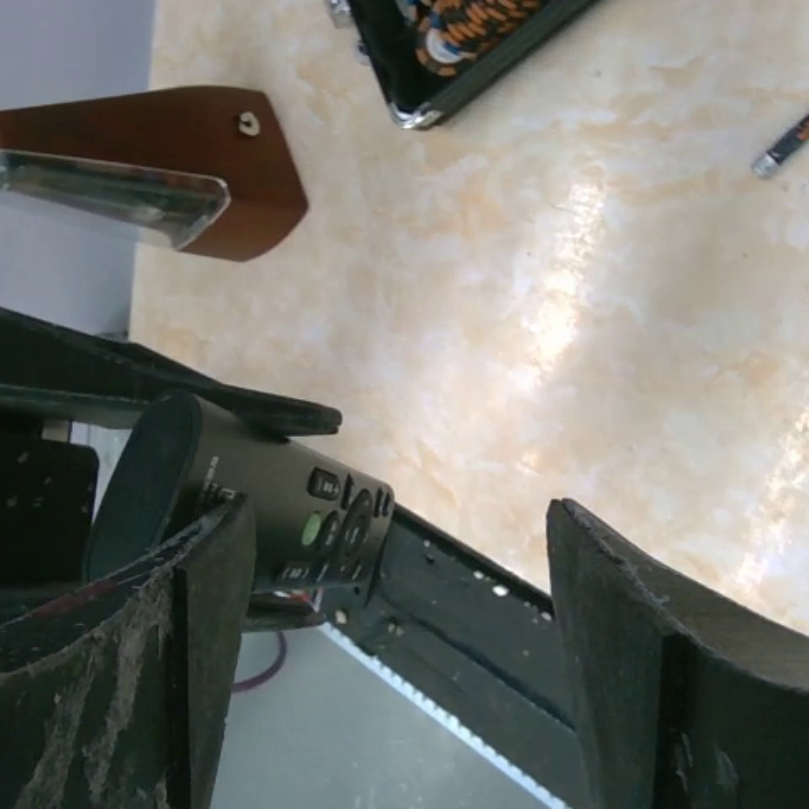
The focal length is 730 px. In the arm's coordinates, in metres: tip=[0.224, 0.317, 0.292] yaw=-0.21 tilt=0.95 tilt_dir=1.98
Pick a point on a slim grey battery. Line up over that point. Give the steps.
Slim grey battery: at (798, 135)
Spot straight below the gripper: (753, 390)
Error right in the picture ~ 0.014 m
Error up in the picture ~ 0.120 m
Picture right, in the arm's axes = (cos(yaw), sin(yaw)) = (cos(-0.21), sin(-0.21)) = (0.978, -0.208)
Picture up, in the arm's axes = (-sin(yaw), cos(yaw)) = (0.208, 0.978)
Move = error right * picture right + error up * picture up = 0.014 * (0.978, -0.208) + 0.120 * (0.208, 0.978) = (0.039, 0.114) m
Goal = tip + move = (0.224, 0.317) + (0.039, 0.114) = (0.263, 0.431) m
Length of the move = sqrt(0.039**2 + 0.114**2) = 0.120 m
Lined up before the move (within 0.02 m)? 0.120 >= 0.02, so no
